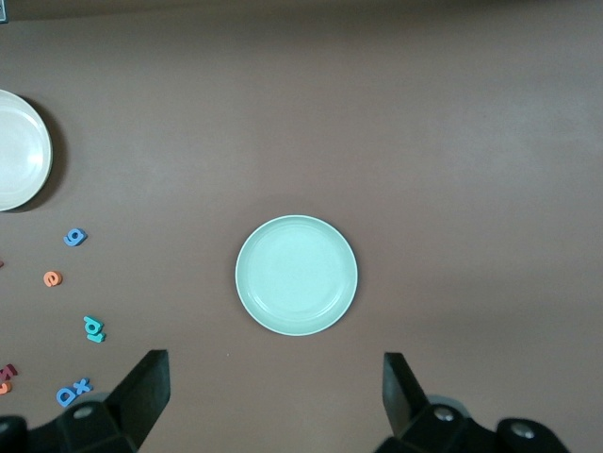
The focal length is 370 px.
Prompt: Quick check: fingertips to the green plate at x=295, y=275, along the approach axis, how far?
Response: 17.5 inches

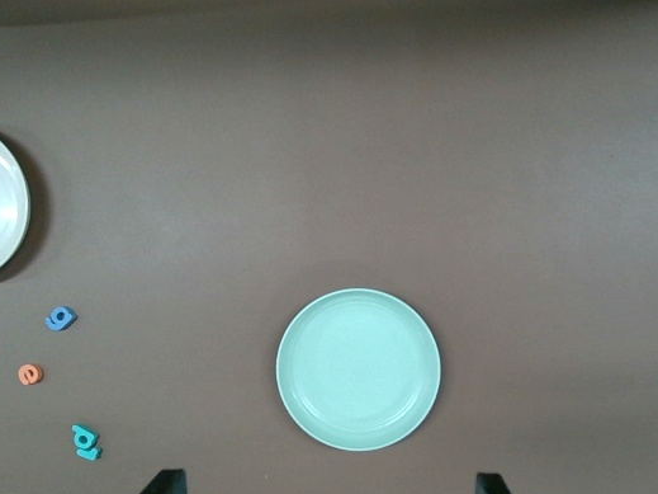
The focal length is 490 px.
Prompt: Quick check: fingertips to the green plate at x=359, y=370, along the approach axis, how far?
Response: 17.5 inches

